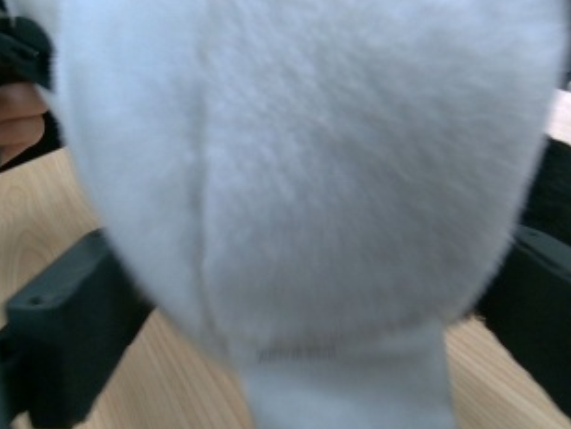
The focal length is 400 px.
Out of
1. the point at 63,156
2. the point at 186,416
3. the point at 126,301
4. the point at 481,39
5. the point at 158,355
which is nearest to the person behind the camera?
the point at 481,39

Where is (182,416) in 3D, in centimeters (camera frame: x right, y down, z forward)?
(-5.0, 9.9, 19.4)

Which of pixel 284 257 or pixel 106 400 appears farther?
pixel 106 400

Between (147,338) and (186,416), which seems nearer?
(186,416)

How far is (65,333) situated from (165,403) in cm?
16.3

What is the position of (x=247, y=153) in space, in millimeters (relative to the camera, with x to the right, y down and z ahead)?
(-6, -9, 60)

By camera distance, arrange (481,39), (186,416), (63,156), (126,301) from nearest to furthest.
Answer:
(481,39), (126,301), (186,416), (63,156)

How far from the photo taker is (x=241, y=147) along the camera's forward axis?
0.198 ft

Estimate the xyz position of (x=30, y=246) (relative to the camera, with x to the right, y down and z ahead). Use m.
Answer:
(-0.208, 0.026, 0.322)

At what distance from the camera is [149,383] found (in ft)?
0.691

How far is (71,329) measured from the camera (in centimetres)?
6.1

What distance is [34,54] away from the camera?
16.2 centimetres

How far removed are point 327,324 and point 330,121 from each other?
0.034m

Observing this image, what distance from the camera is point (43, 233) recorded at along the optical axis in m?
0.335

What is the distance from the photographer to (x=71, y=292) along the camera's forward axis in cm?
6.1

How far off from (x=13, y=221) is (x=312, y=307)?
381 mm

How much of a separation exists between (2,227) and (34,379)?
0.361 m

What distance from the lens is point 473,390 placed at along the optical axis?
0.603 feet

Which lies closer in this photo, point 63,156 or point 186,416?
point 186,416

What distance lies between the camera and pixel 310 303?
0.067 metres

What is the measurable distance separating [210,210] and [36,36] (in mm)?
155

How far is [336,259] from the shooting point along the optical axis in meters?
0.061

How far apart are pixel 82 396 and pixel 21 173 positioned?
44.8 cm
